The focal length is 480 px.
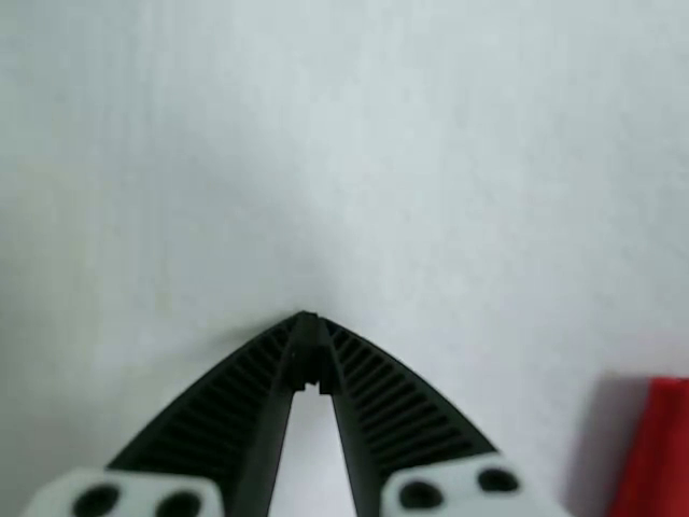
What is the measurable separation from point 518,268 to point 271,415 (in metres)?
0.077

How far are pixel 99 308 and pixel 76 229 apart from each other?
0.021 metres

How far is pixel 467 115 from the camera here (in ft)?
0.406

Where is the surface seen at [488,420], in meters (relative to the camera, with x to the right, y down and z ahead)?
(0.041, 0.046, 0.139)

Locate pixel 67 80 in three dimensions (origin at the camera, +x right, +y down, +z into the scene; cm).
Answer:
(-6.7, -4.4, 11.8)

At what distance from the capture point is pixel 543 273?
13.2 cm

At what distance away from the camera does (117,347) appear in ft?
0.429

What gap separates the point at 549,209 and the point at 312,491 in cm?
10.1

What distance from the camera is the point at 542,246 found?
0.428ft

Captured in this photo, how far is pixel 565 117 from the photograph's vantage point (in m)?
0.125

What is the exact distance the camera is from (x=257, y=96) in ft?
0.397

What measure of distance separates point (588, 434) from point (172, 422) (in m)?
0.114

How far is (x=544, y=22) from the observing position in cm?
11.8

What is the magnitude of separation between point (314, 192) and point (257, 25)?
42 millimetres

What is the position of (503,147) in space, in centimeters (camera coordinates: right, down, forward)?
(4.1, -2.9, 12.5)

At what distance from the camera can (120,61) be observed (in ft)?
0.388

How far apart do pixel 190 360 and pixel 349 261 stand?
51 millimetres

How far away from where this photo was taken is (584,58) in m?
0.122
